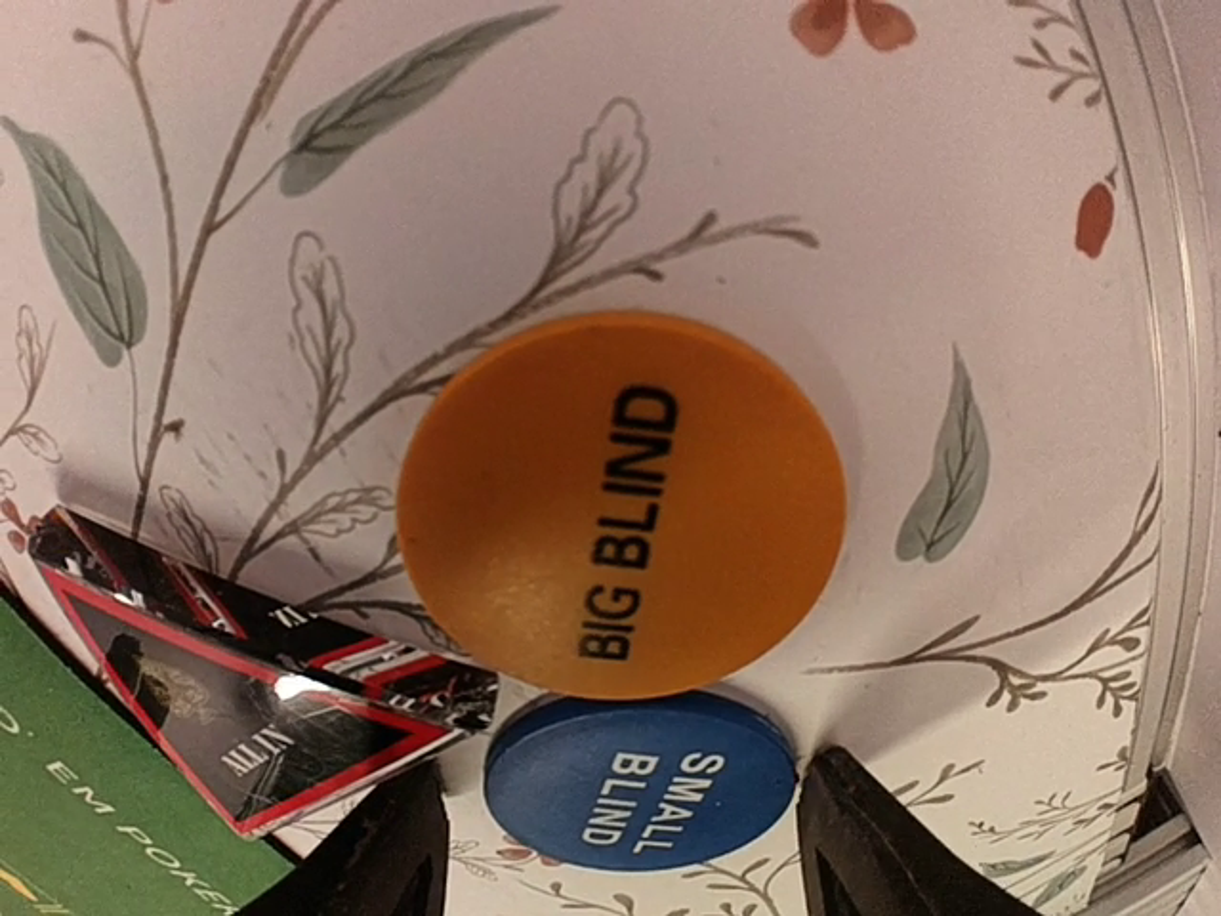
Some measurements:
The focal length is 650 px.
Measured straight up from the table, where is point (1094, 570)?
0.000 meters
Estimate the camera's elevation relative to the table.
0.059 meters
